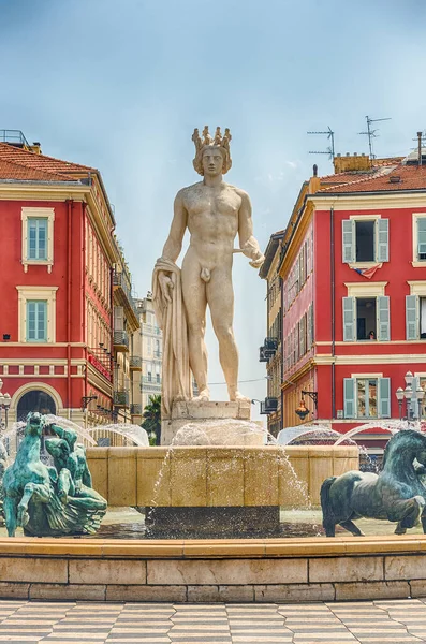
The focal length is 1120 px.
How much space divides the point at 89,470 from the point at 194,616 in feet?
13.8

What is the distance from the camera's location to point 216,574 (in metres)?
8.34

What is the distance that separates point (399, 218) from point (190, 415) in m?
33.5

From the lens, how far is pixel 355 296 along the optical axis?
4506 cm

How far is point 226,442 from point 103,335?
45.5m

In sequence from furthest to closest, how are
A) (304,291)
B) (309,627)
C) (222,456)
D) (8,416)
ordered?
1. (304,291)
2. (8,416)
3. (222,456)
4. (309,627)

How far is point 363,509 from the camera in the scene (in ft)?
34.0

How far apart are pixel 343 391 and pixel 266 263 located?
36252 mm

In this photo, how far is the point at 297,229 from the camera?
171 feet

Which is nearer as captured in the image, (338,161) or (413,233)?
(413,233)

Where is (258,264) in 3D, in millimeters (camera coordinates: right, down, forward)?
(537, -684, 13367)

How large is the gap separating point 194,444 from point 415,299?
109ft

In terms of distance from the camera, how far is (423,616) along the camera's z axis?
780 cm

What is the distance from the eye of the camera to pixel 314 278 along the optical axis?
4566 centimetres

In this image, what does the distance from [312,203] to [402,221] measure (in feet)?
12.1

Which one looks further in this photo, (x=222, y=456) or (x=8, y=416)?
(x=8, y=416)

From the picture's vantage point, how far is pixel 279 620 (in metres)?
7.68

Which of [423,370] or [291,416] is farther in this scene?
[291,416]

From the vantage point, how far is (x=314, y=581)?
839 cm

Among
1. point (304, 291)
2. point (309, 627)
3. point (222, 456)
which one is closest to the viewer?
point (309, 627)

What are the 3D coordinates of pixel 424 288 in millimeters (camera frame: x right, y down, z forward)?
(8434, -1349, 44750)

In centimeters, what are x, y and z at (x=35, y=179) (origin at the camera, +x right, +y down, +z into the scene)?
(-699, -561, 4428)

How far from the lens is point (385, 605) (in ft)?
27.0
